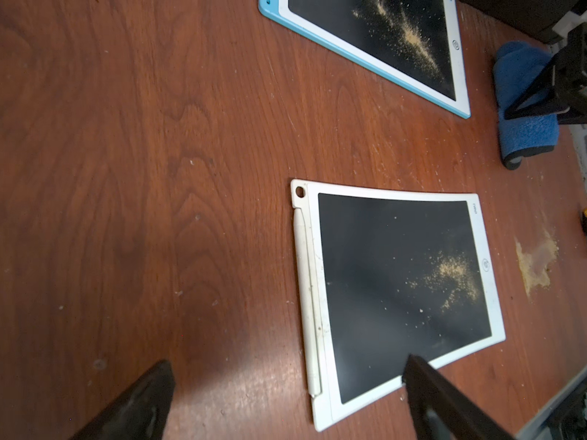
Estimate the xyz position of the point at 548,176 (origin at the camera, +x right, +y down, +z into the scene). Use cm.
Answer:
(41.6, -6.6, 40.9)

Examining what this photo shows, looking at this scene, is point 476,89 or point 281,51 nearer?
point 281,51

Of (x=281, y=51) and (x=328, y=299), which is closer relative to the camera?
(x=328, y=299)

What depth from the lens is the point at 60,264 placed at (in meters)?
0.115

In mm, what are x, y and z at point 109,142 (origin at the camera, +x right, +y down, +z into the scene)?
(-100, -39, 133)

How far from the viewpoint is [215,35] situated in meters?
0.175

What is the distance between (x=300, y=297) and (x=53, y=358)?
0.419ft

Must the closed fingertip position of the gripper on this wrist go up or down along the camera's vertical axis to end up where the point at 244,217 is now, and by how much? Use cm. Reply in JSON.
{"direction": "up", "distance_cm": 5.4}

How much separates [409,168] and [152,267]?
0.771 feet

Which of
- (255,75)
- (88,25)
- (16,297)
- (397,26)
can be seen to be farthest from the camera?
(397,26)

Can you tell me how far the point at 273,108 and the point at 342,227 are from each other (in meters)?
0.099

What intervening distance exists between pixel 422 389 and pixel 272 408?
10.1cm

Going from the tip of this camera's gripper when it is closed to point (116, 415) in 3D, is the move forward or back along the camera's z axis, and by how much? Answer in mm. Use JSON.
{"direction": "back", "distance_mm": 29}

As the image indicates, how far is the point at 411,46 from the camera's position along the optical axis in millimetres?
284

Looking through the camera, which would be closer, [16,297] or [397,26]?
[16,297]

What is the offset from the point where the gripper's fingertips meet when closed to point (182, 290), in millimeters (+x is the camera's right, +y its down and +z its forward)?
(-61, -16, 42)

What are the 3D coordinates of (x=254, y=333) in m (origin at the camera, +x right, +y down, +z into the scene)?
(-0.024, 0.065, 0.150)

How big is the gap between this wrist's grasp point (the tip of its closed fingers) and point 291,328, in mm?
69

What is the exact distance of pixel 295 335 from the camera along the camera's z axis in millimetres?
162

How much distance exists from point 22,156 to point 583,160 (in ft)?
2.682

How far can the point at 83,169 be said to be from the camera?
12.6 cm

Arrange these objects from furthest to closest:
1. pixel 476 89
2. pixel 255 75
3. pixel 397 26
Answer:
pixel 476 89 > pixel 397 26 > pixel 255 75

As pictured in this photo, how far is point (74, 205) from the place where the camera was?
0.121 metres

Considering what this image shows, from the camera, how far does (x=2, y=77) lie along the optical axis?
0.388 feet

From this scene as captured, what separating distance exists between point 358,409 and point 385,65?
0.287 metres

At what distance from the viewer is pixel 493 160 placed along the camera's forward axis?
33.3 cm

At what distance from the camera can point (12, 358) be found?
10.2cm
